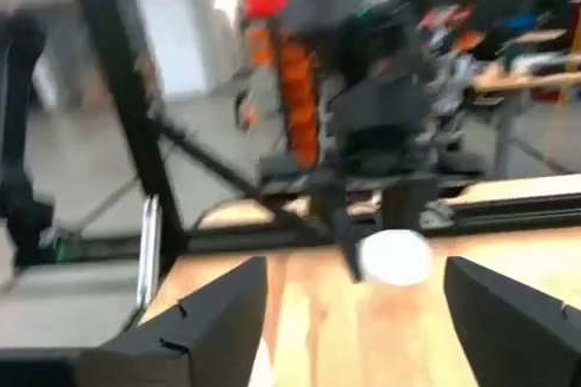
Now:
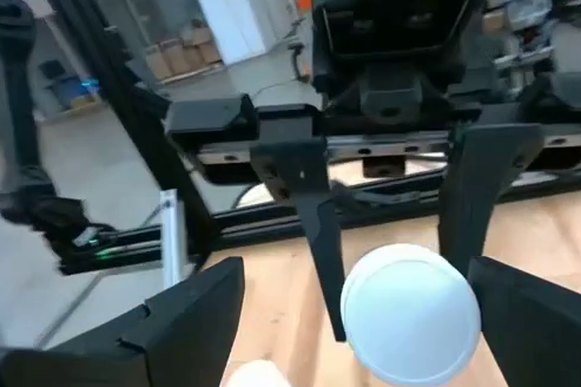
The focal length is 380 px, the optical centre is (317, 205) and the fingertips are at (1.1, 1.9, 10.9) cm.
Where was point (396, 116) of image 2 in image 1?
[379, 171]
